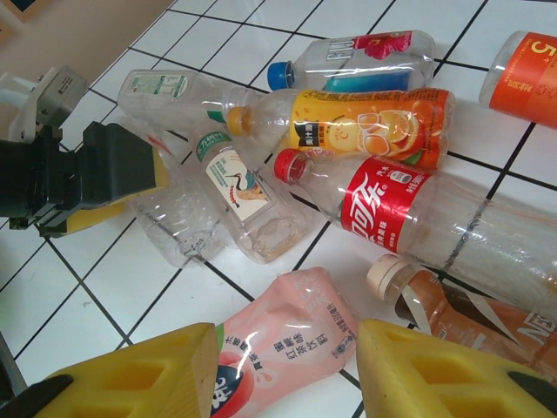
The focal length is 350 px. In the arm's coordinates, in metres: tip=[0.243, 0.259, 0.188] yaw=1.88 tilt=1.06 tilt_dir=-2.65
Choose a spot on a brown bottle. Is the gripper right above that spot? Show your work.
Brown bottle: pixel (471, 320)
Going straight down, the gripper lands at: (368, 393)
Gap right in the image: about 0.068 m
Gap up in the image: about 0.030 m
Image right, in the arm's axes = (cos(yaw), sin(yaw)) = (cos(1.88), sin(1.88)) = (-0.304, 0.953)
Image up, in the arm's axes = (-sin(yaw), cos(yaw)) = (-0.953, -0.304)
Move = gap right * image right + gap up * image up = 0.068 * (-0.304, 0.953) + 0.030 * (-0.953, -0.304) = (-0.049, 0.056) m
Target = tip + move = (0.243, 0.259) + (-0.049, 0.056) = (0.194, 0.315) m
Length of the move = sqrt((-0.049)^2 + 0.056^2) = 0.074 m
Lined up (within 0.02 m)? 0.074 >= 0.02, so no
